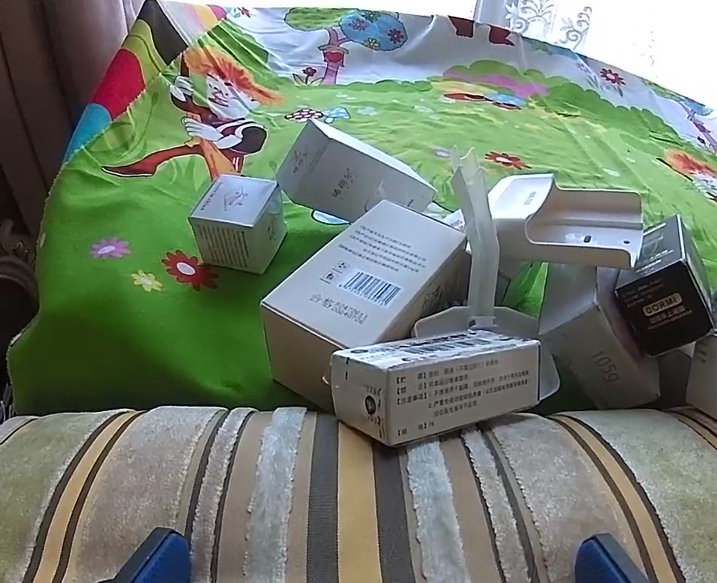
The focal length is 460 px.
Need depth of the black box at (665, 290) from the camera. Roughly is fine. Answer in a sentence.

By my estimate, the black box at (665, 290) is 17 centimeters from the camera.

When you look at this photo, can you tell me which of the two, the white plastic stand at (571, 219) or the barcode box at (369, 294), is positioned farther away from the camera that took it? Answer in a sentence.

From the camera's viewpoint, the farther of the white plastic stand at (571, 219) and the barcode box at (369, 294) is the white plastic stand.

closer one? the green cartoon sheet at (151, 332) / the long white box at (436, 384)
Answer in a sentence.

Measured from the camera, the closer of the green cartoon sheet at (151, 332) and the long white box at (436, 384) is the long white box.

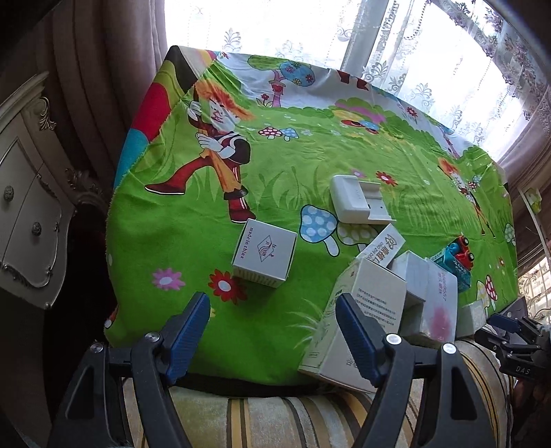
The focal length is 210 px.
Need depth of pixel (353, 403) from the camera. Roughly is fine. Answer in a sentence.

By my estimate, pixel (353, 403) is 12 centimeters from the camera.

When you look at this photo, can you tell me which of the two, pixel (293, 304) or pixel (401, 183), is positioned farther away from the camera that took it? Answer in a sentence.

From the camera's viewpoint, the farther of pixel (293, 304) and pixel (401, 183) is pixel (401, 183).

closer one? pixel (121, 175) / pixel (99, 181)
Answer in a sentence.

Measured from the camera, the closer of pixel (121, 175) and pixel (99, 181) is pixel (121, 175).

